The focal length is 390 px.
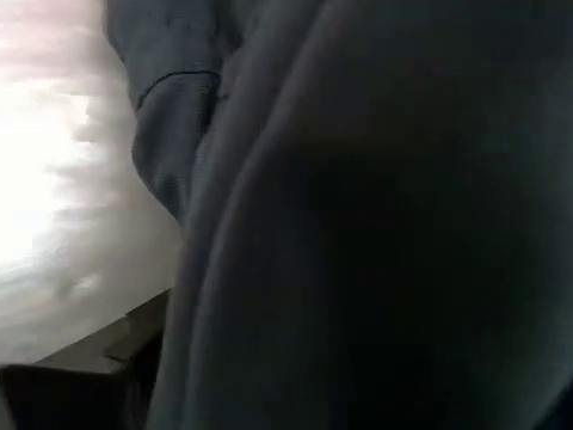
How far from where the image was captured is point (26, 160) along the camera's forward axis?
0.288ft

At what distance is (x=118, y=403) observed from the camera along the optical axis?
0.176ft

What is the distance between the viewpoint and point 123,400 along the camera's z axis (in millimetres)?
55

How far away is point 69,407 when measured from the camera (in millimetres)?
44

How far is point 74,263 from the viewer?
3.60 inches

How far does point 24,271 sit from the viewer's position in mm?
85

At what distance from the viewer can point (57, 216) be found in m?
0.089

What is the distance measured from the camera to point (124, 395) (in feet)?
0.182
